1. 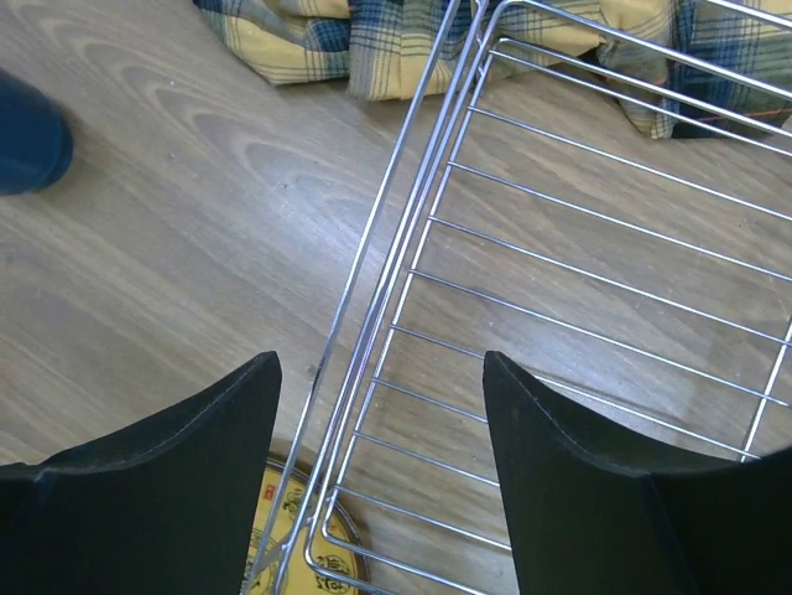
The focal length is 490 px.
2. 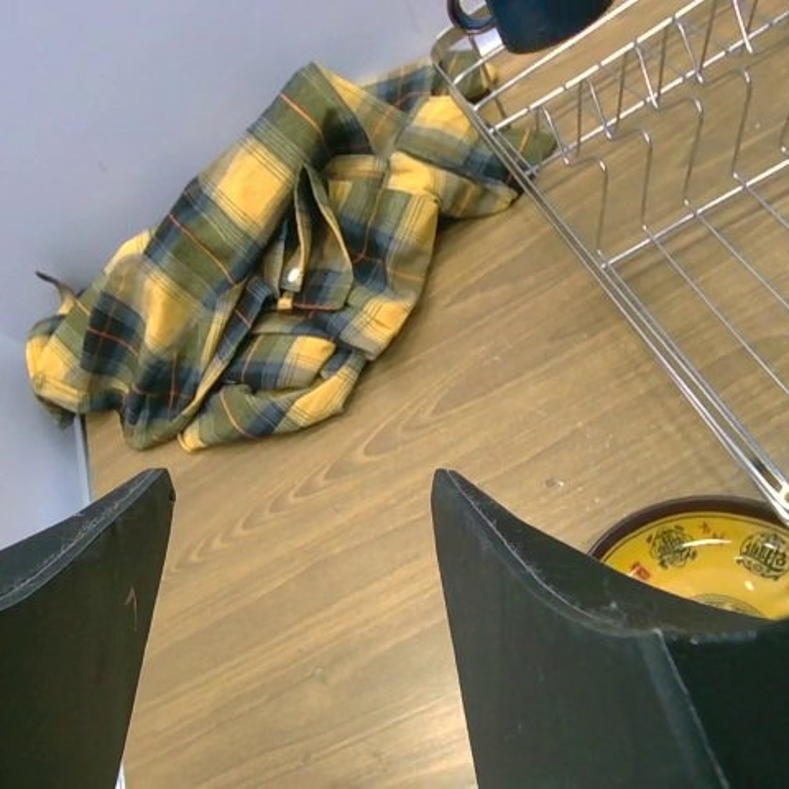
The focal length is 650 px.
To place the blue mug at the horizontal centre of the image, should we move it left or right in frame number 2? left
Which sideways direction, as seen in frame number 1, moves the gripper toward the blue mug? left
